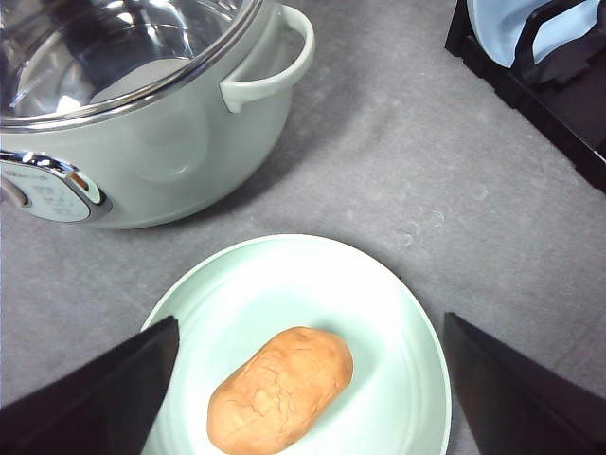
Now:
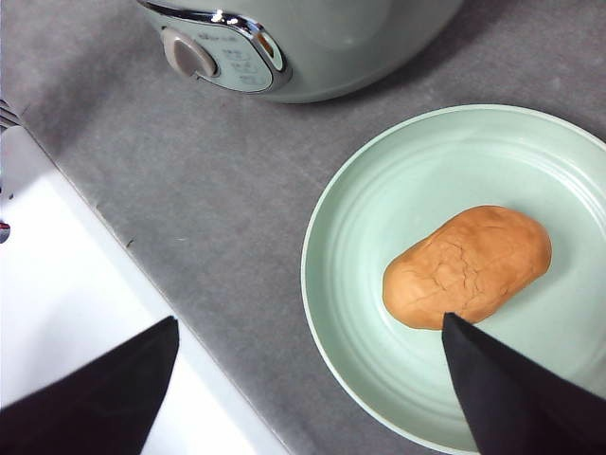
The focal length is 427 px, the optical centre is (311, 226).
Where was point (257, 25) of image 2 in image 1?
[70, 165]
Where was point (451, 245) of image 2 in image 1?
[266, 369]
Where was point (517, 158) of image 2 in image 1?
[323, 279]
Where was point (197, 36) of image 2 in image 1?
[4, 173]
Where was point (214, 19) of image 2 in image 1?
[24, 160]
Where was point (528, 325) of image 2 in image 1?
[343, 434]
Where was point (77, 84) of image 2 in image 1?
out of view
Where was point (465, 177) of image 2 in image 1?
[283, 297]
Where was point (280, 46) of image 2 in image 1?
[97, 183]
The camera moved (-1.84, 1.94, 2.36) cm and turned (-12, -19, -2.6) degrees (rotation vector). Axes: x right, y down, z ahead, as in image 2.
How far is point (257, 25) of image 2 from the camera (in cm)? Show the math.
In image 1: (70, 165)
Lens distortion: small
With the camera's turn undone = (70, 165) rotated by (12, 19, 2.6) degrees = (230, 75)
Shift in y = 75 - 25 = 50 px
Pixels from centre = 75 - 226 = -151 px
Depth = (focal length * move down - pixels from centre * move ahead) / shift = (427 * 1.94 - (-151) * 2.36) / 50 = (828.38 - (-356.36)) / 50 = 1184.74 / 50 = 23.7 cm
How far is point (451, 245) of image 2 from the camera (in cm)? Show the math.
In image 1: (266, 369)
Lens distortion: small
With the camera's turn undone = (266, 369) rotated by (12, 19, 2.6) degrees = (404, 277)
Shift in x = 404 - 451 = -47 px
Pixels from centre = 404 - 311 = 93 px
Depth = (focal length * move right - pixels from centre * move ahead) / shift = (427 * (-1.84) - 93 * 2.36) / (-47) = (-785.68 - 219.48) / (-47) = -1005.16 / (-47) = 21.4 cm
